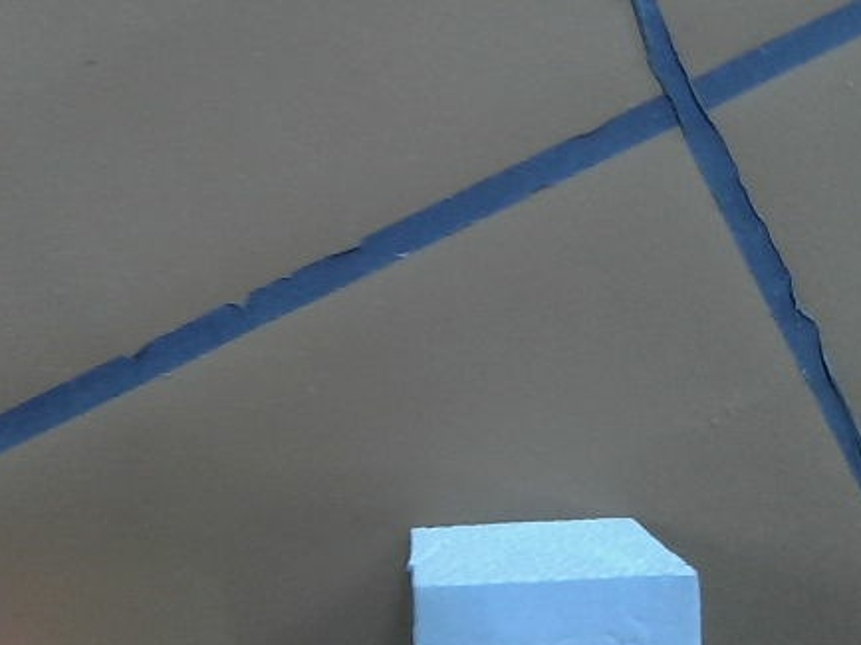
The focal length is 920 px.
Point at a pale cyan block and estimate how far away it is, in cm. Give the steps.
Location: (558, 628)
Edges: (416, 643), (700, 639)
Span in pixels = sqrt((700 - 416)^2 + (643 - 639)^2) = 284 px
Actual span ≈ 5.8 cm
Distance from the camera = focal length * actual span / span in pixels = 920 * 5.8 / 284 = 18.8 cm
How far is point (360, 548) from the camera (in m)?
0.247
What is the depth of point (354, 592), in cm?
24.7
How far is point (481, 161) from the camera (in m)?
0.252
